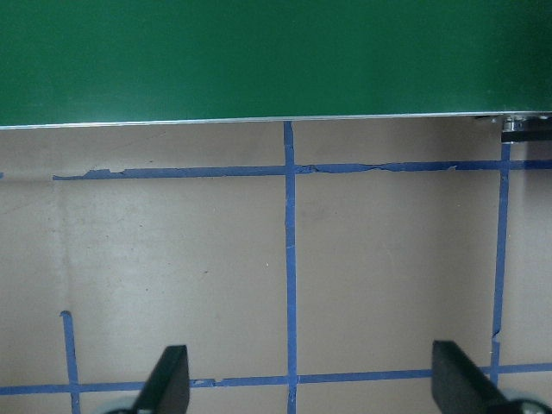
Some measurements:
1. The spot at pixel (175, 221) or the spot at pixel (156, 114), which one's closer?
That's the spot at pixel (156, 114).
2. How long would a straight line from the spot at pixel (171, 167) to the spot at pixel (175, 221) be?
Approximately 2.3 in.
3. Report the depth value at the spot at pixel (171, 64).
Maybe 13.5 in.
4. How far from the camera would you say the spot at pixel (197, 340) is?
It's roughly 17.8 in from the lens.
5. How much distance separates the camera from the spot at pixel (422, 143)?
17.0 in.
